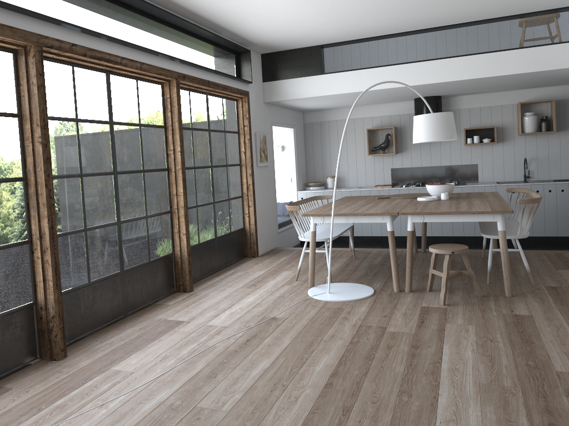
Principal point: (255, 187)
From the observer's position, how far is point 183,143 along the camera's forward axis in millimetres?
5016

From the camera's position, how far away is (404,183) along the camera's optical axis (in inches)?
325

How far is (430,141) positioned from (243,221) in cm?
262

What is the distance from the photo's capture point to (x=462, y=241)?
7.45m

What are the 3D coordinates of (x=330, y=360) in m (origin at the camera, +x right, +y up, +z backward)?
(0.48, -1.11, -3.12)

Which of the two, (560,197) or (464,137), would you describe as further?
(464,137)

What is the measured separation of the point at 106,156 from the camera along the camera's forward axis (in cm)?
415

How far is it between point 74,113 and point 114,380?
2.01m

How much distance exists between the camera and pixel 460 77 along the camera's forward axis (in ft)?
20.0

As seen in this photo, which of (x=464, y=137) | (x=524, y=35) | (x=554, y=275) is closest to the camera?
(x=554, y=275)

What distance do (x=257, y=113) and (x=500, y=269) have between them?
362 cm

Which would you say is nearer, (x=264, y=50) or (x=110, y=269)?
(x=110, y=269)

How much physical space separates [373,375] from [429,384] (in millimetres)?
312

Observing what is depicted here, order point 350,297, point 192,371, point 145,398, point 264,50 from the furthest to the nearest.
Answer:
point 264,50 > point 350,297 > point 192,371 > point 145,398

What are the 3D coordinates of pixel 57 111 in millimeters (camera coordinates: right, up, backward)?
(-1483, 560, -3660)

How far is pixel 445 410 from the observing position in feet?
7.97

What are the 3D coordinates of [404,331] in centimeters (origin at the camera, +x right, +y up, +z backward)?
(107, -105, -354)

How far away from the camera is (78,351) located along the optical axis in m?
3.56

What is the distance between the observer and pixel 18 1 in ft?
11.0

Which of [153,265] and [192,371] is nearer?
[192,371]

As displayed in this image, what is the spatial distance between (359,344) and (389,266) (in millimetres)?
2425

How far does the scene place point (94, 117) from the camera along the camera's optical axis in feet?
13.2

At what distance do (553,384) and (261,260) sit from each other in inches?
162
